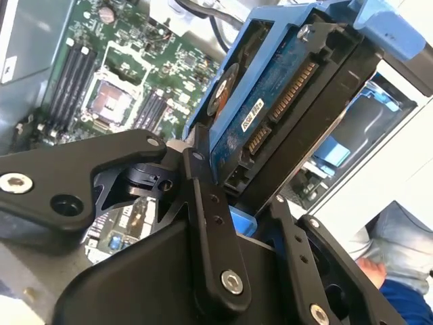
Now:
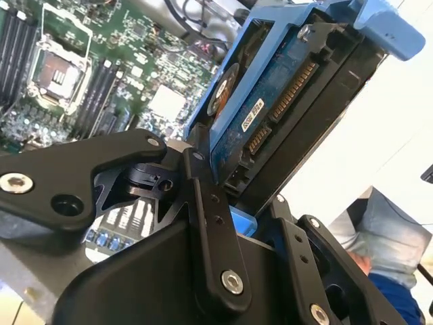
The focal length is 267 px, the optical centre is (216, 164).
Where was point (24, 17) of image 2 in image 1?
[87, 52]
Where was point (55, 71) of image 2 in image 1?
[108, 98]
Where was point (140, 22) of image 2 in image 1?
[191, 53]
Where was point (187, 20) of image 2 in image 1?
hidden
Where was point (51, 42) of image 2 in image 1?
[108, 73]
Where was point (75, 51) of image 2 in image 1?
[129, 81]
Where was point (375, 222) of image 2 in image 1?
[388, 229]
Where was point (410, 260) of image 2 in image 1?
[423, 266]
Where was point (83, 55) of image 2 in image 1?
[136, 84]
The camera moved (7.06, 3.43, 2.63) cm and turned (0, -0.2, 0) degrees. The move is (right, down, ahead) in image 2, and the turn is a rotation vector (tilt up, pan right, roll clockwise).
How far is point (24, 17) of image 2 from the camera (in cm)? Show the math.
Same point in image 1: (87, 52)
Lens distortion: small
Without the rotation = (87, 52) rotated by (0, 0.2, 0) degrees = (88, 52)
Parallax in x = 88 - 24 = 64 px
Pixels from centre = 88 - 216 = -128 px
Depth = (focal length * move right - pixels from centre * move ahead) / parallax = (267 * 7.06 - (-128) * 2.63) / 64 = (1885.02 - (-336.64)) / 64 = 2221.66 / 64 = 34.7 cm
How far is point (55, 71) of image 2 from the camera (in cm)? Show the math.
Same point in image 1: (108, 98)
Lens distortion: small
Without the rotation = (108, 98) rotated by (0, 0.2, 0) degrees = (109, 98)
Parallax in x = 109 - 55 = 54 px
Pixels from centre = 109 - 216 = -107 px
Depth = (focal length * move right - pixels from centre * move ahead) / parallax = (267 * 7.06 - (-107) * 2.63) / 54 = (1885.02 - (-281.41)) / 54 = 2166.43 / 54 = 40.1 cm
